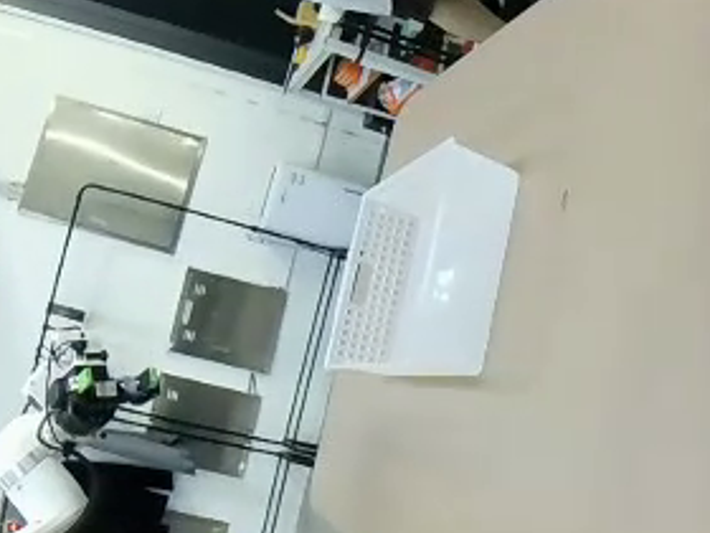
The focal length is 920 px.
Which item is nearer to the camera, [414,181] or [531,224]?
[531,224]

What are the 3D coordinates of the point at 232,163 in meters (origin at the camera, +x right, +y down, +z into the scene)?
(-0.579, -0.483, 4.301)

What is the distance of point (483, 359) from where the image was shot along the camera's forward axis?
802mm

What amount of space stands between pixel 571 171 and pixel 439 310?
0.20 m

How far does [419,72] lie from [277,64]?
1.36 meters

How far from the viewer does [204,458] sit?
4.18 m

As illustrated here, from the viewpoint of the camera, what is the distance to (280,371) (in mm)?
4285

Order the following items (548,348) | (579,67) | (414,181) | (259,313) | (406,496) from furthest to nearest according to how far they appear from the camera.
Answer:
(259,313) → (414,181) → (406,496) → (579,67) → (548,348)

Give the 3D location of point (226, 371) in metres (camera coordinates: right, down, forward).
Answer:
(-0.595, 0.482, 4.229)

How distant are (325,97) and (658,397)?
4.00 meters

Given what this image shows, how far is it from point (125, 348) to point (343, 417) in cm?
313.7

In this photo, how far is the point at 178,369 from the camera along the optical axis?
4.18m

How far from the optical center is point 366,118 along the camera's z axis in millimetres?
4463

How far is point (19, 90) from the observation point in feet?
13.48

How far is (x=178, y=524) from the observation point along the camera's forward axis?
411.7 centimetres

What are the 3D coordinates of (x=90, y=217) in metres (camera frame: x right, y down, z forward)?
(-1.221, -0.234, 4.139)

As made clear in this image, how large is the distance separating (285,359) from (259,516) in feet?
2.46

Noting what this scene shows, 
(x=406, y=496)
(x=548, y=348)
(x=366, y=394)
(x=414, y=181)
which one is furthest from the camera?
(x=366, y=394)

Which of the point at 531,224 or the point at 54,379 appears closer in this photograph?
the point at 531,224

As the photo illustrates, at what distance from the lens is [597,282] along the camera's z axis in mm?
647

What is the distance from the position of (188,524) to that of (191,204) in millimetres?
1479

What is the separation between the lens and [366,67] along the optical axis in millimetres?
3166

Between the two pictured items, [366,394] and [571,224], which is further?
[366,394]
